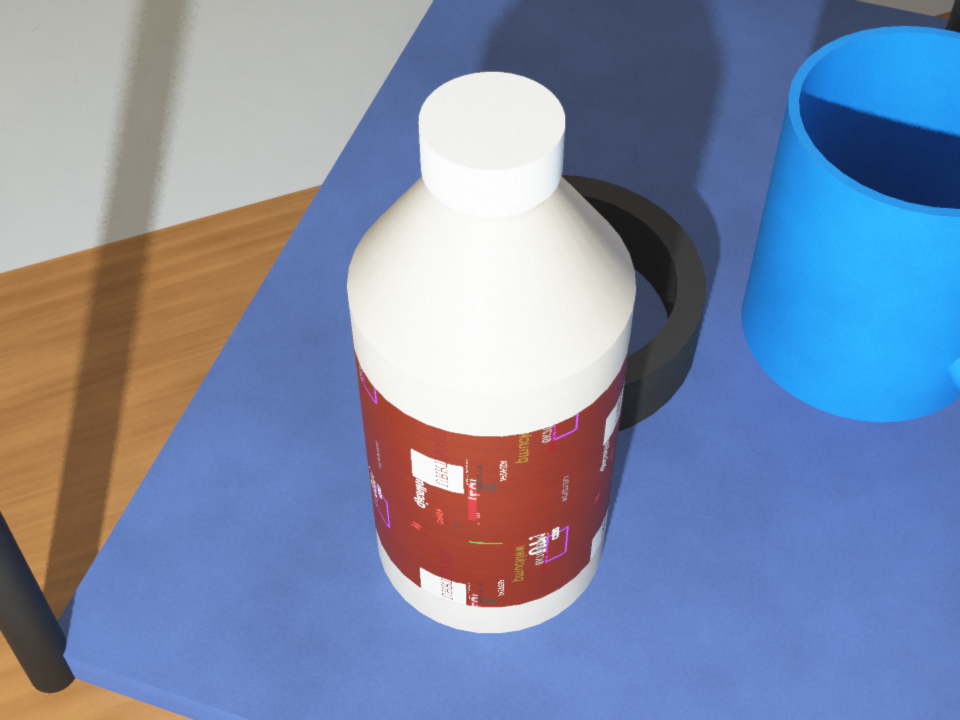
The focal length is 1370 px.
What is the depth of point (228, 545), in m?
0.404
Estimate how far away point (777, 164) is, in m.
0.400
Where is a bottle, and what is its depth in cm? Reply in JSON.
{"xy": [491, 363], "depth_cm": 29.6}
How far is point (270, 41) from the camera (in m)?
0.571
